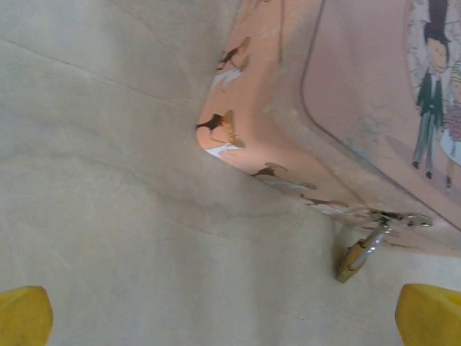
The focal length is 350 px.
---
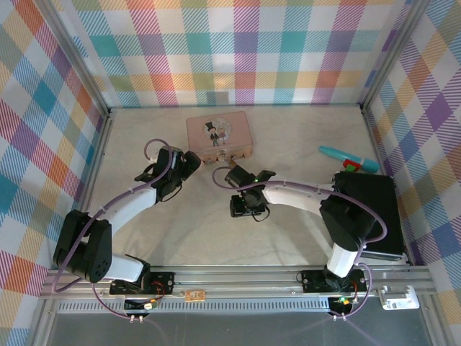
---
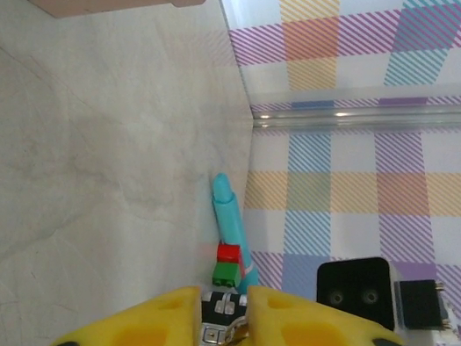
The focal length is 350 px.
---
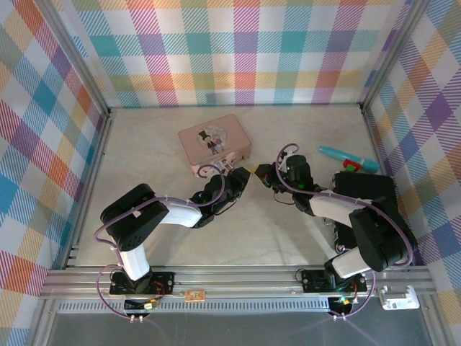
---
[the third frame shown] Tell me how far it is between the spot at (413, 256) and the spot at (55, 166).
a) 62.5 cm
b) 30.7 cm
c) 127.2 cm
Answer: a
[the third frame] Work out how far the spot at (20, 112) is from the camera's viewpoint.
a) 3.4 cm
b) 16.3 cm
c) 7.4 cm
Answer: b
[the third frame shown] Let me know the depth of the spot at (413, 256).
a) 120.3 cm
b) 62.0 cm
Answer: b
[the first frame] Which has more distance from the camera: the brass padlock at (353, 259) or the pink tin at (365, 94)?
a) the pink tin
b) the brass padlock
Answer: b
